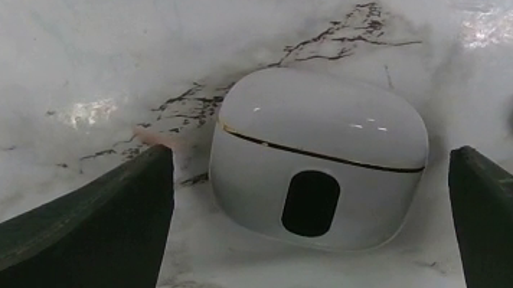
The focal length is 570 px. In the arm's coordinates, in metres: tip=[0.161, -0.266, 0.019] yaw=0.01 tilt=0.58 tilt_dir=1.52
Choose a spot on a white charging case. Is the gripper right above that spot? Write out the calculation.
White charging case: at (320, 154)
Spot straight below the gripper: (311, 160)
Gap right in the image ≈ 0.003 m
Gap up in the image ≈ 0.006 m
Image right, in the arm's axes = (cos(yaw), sin(yaw)) = (cos(0.01), sin(0.01)) = (1.000, 0.010)
Image up, in the arm's axes = (-sin(yaw), cos(yaw)) = (-0.010, 1.000)
Move = gap right × image right + gap up × image up = 0.003 × (1.000, 0.010) + 0.006 × (-0.010, 1.000) = (0.003, 0.006) m
New position = tip + move = (0.161, -0.266) + (0.003, 0.006) = (0.164, -0.260) m
Distance to move = √(0.003² + 0.006²) = 0.007 m
Lined up (within 0.02 m)? 0.007 < 0.02, so yes
